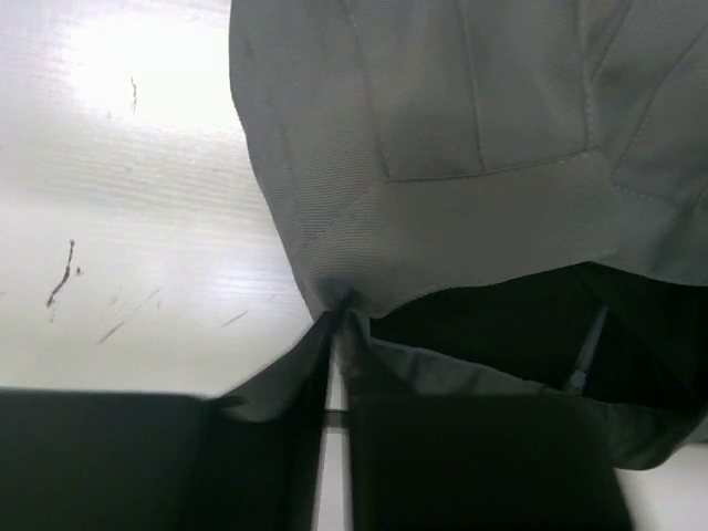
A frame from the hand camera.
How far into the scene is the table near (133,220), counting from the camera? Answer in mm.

About 221 millimetres.

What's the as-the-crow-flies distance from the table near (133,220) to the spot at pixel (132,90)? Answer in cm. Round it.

About 6 centimetres.

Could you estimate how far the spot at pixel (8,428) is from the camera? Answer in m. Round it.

Depth: 0.03 metres.

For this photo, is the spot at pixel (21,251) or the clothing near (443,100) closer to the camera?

The clothing near (443,100), I think.

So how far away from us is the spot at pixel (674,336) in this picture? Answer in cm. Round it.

The depth is 22 centimetres.

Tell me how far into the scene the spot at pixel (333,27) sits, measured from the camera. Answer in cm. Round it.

Somewhere near 17 centimetres.

